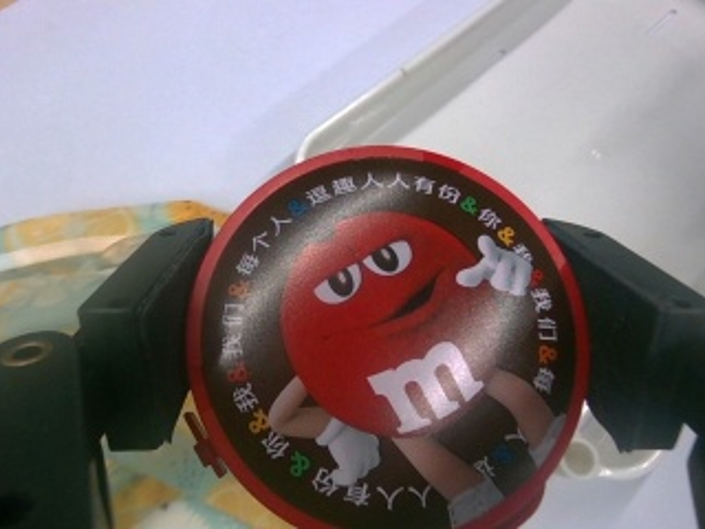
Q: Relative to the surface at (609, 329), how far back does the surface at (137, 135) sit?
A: My estimate is 0.188m.
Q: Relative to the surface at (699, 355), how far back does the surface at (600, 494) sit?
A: My estimate is 0.150m.
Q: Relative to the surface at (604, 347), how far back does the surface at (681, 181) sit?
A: My estimate is 0.201m.
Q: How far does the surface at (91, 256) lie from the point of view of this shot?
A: I'd say 0.214m.
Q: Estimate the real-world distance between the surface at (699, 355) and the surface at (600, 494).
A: It's about 0.187m.
